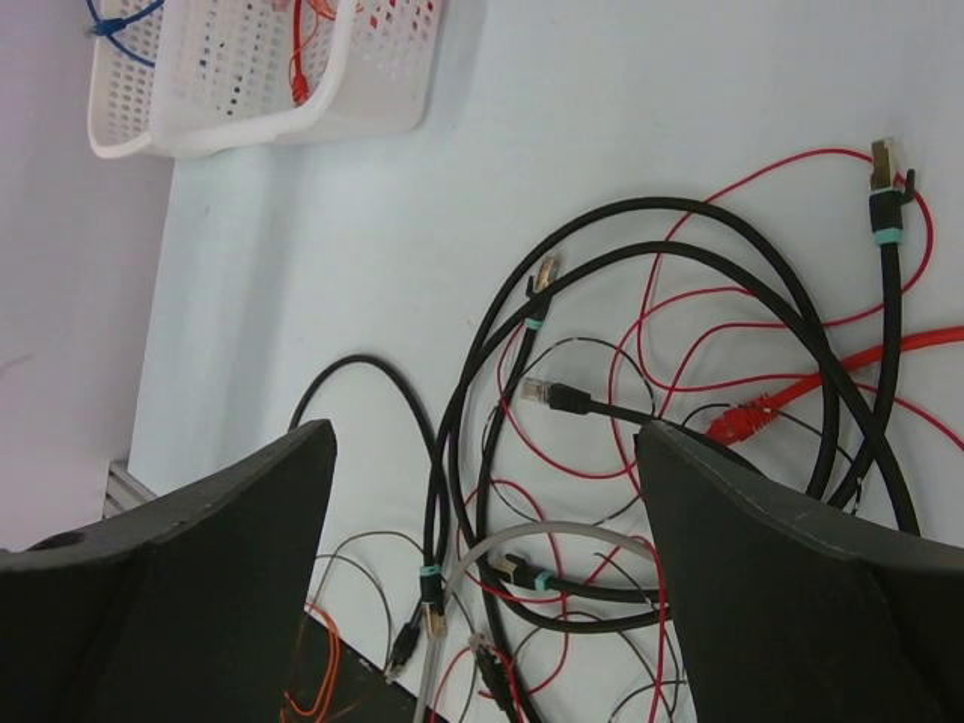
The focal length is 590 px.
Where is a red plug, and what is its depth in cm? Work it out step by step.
Location: (738, 422)
Endpoints: (715, 438), (771, 401)
Span in the image = sqrt((771 - 715)^2 + (438 - 401)^2) = 67 px
True span ≈ 3.0 cm
Distance from the camera = focal length * true span / span in the image = 590 * 3.0 / 67 = 26.4 cm
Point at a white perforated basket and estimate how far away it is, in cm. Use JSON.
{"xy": [222, 91], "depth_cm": 50.8}
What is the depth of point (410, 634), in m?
0.39
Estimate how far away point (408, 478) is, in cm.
41.3
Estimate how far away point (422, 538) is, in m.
0.40
